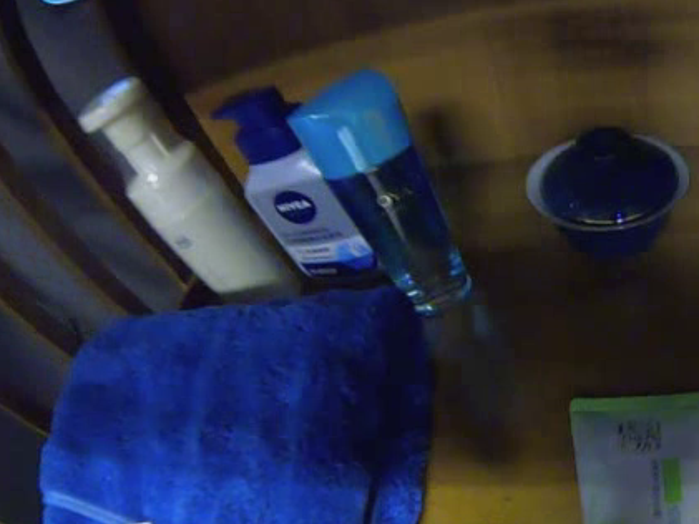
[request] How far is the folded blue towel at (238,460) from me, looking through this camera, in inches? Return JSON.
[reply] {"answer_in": 7.6}
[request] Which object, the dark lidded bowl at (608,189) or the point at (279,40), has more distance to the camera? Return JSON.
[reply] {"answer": "point at (279,40)"}
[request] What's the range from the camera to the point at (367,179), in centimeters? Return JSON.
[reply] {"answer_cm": 21.8}
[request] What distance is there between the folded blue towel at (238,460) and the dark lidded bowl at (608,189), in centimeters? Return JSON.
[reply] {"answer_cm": 20.1}
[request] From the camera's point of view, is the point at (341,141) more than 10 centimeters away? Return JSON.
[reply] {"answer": true}
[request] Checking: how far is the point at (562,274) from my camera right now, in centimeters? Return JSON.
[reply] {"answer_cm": 25.9}
